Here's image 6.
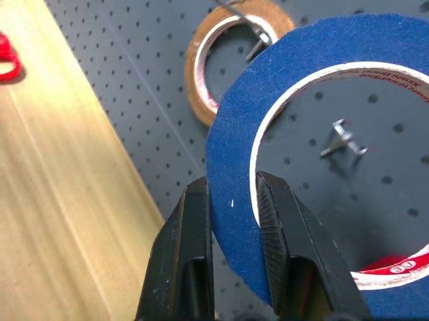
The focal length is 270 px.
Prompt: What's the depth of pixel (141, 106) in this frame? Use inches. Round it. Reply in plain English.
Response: It's 12 inches away.

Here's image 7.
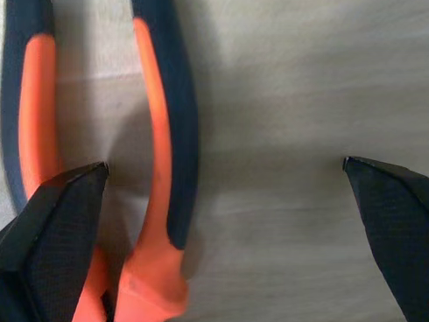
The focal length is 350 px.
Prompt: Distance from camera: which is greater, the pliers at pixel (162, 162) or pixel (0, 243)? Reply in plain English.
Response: I'd go with the pliers at pixel (162, 162).

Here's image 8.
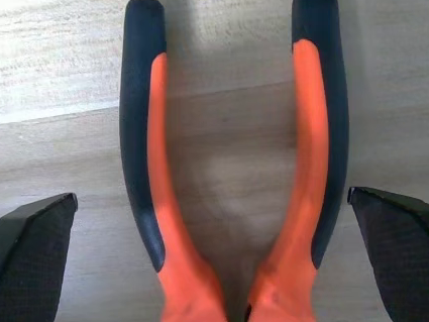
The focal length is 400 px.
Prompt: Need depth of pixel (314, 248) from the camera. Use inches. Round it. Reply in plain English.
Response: The camera is 5 inches from pixel (314, 248).

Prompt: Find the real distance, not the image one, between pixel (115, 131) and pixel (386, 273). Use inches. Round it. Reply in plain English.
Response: My estimate is 4 inches.

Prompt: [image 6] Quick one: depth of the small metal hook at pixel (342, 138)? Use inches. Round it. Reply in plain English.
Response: That's 7 inches.

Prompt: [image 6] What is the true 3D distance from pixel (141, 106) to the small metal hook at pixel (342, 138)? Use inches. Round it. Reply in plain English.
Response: Around 8 inches.

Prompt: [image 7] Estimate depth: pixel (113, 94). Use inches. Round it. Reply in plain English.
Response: Around 4 inches.

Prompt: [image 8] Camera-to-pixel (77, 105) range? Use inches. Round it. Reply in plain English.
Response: 5 inches or so.

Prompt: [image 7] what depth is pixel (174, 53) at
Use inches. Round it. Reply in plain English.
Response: 4 inches from the camera.

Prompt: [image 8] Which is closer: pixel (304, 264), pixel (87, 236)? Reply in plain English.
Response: pixel (304, 264)

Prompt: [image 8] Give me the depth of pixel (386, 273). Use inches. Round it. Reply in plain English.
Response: The depth is 4 inches.

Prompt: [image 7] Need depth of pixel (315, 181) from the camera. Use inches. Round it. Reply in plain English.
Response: Roughly 4 inches.

